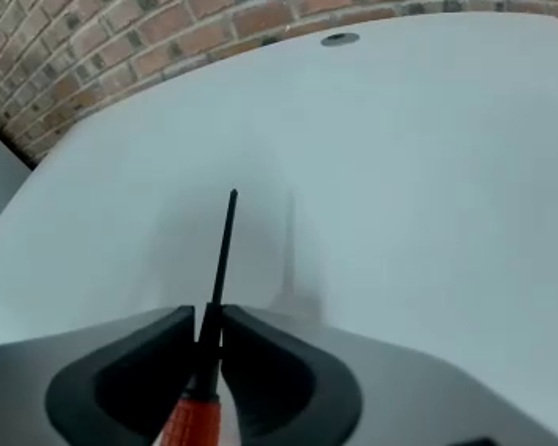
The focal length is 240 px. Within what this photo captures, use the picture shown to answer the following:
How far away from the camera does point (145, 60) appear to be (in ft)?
1.260

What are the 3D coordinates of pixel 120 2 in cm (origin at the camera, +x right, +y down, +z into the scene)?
(-27.6, -42.7, 26.9)

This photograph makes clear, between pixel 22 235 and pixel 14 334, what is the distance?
19.8 cm

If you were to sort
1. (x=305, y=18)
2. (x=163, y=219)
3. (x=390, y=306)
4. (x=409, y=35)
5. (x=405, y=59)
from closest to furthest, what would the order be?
1. (x=390, y=306)
2. (x=163, y=219)
3. (x=405, y=59)
4. (x=409, y=35)
5. (x=305, y=18)

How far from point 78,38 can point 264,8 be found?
0.425 m

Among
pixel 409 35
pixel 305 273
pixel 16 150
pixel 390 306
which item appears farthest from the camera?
pixel 16 150

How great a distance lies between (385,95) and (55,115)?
846mm

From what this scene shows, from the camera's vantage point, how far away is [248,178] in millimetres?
203

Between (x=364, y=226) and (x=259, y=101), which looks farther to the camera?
(x=259, y=101)

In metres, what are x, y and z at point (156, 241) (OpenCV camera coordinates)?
(-0.103, 0.019, 0.187)

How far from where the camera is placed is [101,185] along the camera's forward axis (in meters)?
0.263

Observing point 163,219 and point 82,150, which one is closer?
point 163,219

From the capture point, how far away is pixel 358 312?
131 mm

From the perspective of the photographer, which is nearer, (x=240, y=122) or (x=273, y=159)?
(x=273, y=159)

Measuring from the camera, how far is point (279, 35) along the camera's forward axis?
0.370 metres

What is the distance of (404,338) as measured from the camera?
0.119 metres

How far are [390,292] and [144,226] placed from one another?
0.202 metres

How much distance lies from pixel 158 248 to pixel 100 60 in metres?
0.527

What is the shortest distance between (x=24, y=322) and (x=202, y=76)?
1.562ft

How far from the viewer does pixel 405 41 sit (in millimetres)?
274

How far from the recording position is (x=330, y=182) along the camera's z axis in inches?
7.16

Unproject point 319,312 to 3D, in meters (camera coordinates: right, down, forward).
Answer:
(0.023, 0.050, 0.135)

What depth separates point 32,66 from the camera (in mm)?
326
